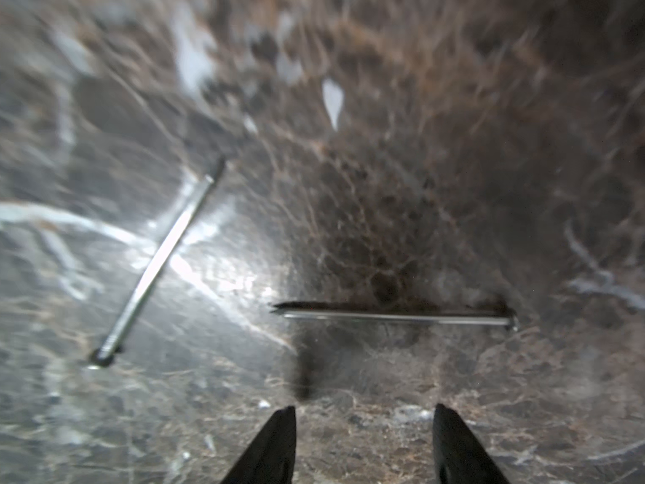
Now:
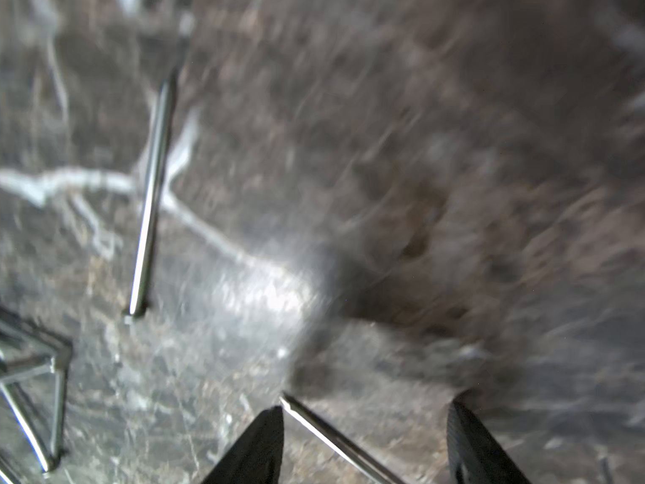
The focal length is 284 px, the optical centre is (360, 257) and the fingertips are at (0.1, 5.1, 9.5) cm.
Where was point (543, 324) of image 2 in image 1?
[481, 401]
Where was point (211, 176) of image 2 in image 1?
[233, 255]
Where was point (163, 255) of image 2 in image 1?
[155, 308]
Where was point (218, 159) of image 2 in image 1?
[246, 243]
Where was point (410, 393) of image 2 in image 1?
[372, 440]
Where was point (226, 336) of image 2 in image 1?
[207, 386]
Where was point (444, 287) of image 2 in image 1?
[420, 370]
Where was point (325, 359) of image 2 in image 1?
[305, 411]
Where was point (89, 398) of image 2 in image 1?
out of view
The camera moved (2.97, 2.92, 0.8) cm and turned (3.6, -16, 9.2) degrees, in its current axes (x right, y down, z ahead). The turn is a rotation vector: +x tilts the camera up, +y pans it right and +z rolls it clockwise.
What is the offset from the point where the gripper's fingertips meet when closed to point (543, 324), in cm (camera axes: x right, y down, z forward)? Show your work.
Same point in image 1: (481, 401)
Lens distortion: small, but non-square pixels can throw off triangulation
Estimated depth ≈ 7.8 cm
Right of the camera = (x − centre x) × depth ÷ focal length = (543 − 360) × 7.8 ÷ 284 = 5.0 cm
Down from the camera = (y − centre y) × depth ÷ focal length = (324 − 257) × 7.8 ÷ 284 = 1.8 cm
From the fingertips = (right, down, depth) − fingertips = (5.0, 1.8, 7.8) − (0.1, 5.1, 9.5) = (4.9, -3.3, -1.7) cm
Between the fingers? no
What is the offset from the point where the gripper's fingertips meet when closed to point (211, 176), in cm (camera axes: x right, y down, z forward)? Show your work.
Same point in image 1: (233, 255)
Lens distortion: small
Without the rotation = (233, 255) rotated by (-3.6, 16, -9.2) degrees = (322, 285)
Disparity in x = 322 − 211 = 111 px
Pixels from centre = 322 − 360 = -38 px
Depth = (focal length × move right − pixels from centre × move ahead) ÷ disparity = (284 × 2.97 − (-38) × 0.8) ÷ 111 = (843.48 − (-30.4)) ÷ 111 = 873.88 ÷ 111 = 7.9 cm
Right of the camera ≈ -4.2 cm
Down from the camera ≈ -2.1 cm
From the fingertips = (right, down, depth) − fingertips = (-4.2, -2.1, 7.9) − (0.1, 5.1, 9.5) = (-4.3, -7.2, -1.6) cm
Between the fingers? no
